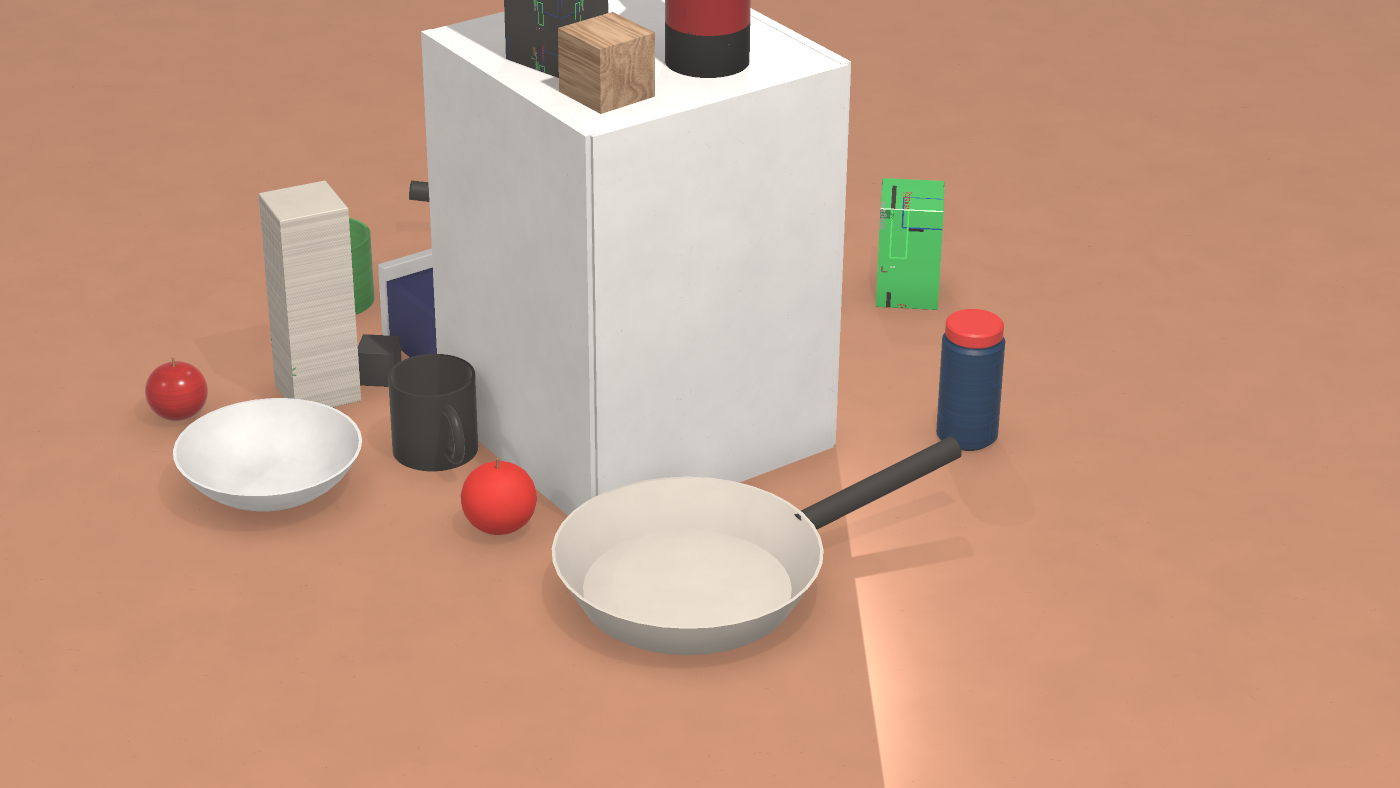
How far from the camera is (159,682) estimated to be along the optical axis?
2.187m

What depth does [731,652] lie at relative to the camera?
2230mm

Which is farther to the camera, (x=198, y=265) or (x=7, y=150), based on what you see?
(x=7, y=150)

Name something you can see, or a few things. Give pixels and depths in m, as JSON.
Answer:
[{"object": "jar", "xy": [971, 378], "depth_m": 2.470}, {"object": "block", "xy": [377, 358], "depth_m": 2.599}]

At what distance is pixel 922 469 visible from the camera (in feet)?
7.797

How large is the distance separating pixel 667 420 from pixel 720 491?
3.23 inches

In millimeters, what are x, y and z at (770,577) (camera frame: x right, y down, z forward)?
(63, 164, 2322)

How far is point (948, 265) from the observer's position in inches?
112.34

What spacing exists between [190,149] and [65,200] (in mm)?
184

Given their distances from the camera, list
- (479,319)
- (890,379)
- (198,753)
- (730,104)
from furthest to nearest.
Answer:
(890,379) > (479,319) > (730,104) > (198,753)

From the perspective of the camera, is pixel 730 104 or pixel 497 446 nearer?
pixel 730 104

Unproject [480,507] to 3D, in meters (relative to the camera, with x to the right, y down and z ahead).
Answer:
(-0.199, 0.103, 2.349)

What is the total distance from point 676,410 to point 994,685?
40.1cm

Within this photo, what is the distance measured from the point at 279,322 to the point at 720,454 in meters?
0.463

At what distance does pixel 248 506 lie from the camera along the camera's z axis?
2.374 m

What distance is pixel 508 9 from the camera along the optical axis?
2.294 meters

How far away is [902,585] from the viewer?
7.610 ft

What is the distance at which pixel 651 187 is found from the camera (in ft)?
7.361
